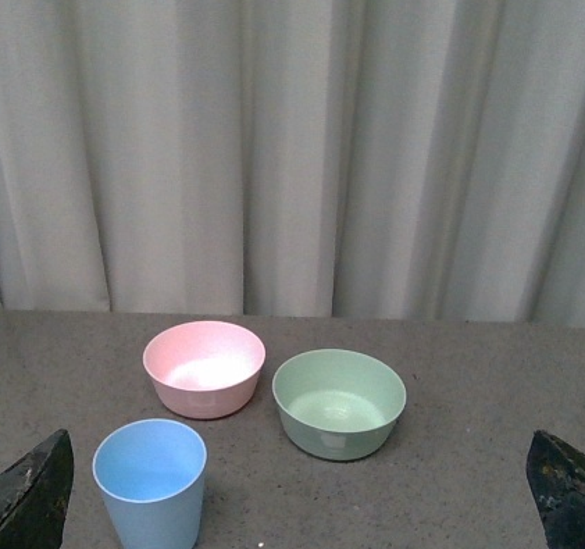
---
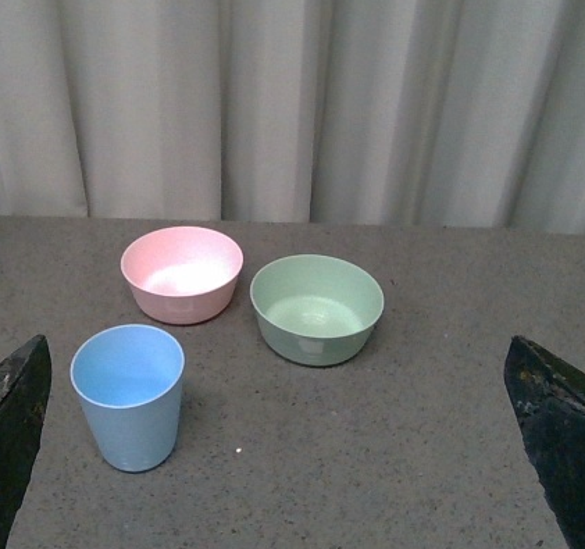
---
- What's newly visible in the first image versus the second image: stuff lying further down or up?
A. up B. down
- A
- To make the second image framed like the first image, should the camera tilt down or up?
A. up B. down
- A
